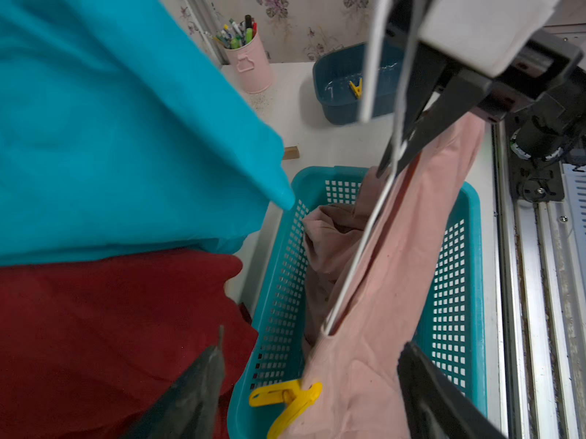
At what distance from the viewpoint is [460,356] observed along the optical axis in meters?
0.264

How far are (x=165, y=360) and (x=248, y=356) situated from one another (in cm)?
9.8

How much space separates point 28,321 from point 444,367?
377 millimetres

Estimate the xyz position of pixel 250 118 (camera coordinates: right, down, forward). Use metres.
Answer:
(-0.023, -0.053, 0.139)

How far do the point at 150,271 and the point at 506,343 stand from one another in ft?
1.452

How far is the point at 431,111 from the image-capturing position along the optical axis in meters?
0.144

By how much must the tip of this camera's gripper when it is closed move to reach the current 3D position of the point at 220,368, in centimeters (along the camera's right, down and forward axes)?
(-3.5, 0.4, 0.1)

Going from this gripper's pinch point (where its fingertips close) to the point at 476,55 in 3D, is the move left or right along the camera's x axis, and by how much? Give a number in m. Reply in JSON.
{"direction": "right", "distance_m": 0.052}

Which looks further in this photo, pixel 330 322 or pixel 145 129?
pixel 330 322

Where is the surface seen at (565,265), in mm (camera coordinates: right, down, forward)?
(402, 64, 332)

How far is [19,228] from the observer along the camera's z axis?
0.348ft

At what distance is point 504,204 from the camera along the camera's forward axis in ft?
1.286

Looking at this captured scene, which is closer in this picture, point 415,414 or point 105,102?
point 415,414

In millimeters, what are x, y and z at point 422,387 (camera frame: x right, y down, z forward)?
(40, 49, 74)

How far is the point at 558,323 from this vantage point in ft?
1.024

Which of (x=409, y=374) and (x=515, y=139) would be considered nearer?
(x=409, y=374)

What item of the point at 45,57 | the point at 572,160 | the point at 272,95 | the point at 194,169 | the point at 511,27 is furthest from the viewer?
the point at 272,95

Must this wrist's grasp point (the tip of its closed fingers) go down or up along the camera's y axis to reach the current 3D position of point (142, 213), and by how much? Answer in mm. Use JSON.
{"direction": "up", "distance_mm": 52}

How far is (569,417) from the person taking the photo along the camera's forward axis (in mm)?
278

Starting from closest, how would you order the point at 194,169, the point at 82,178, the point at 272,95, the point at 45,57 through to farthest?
the point at 45,57
the point at 82,178
the point at 194,169
the point at 272,95

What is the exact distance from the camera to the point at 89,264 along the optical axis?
147 millimetres

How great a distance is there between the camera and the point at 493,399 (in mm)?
306

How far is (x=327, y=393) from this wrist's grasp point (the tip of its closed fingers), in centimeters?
11.7

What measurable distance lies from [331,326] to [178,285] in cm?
12.6

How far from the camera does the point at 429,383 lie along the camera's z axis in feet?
0.228

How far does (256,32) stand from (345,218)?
46.6 centimetres
